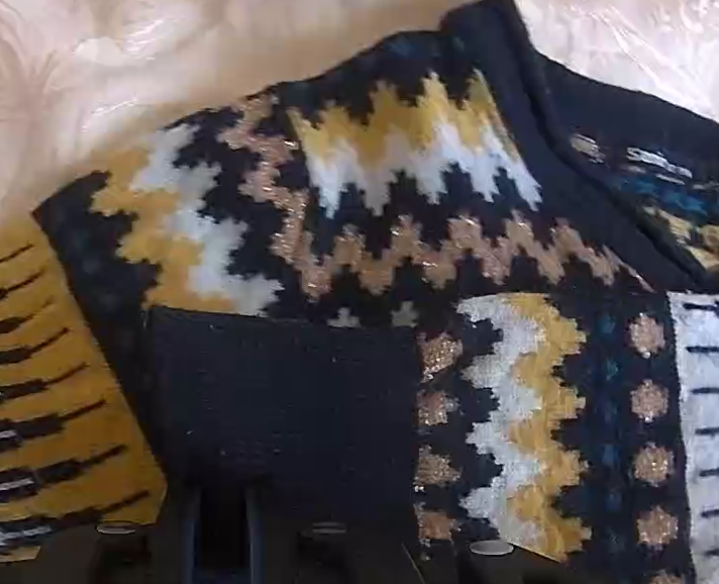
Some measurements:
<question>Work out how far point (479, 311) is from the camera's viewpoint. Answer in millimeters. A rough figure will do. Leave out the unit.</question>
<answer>196</answer>
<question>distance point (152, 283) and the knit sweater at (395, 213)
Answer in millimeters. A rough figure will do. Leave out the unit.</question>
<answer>68</answer>
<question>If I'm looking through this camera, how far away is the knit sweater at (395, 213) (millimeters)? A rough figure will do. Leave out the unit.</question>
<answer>205</answer>
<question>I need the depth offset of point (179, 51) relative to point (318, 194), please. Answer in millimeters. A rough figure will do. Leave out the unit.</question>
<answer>31</answer>
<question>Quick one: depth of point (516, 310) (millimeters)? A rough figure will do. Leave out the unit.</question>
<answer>197</answer>
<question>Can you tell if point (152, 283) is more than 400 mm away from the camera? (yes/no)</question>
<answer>No</answer>
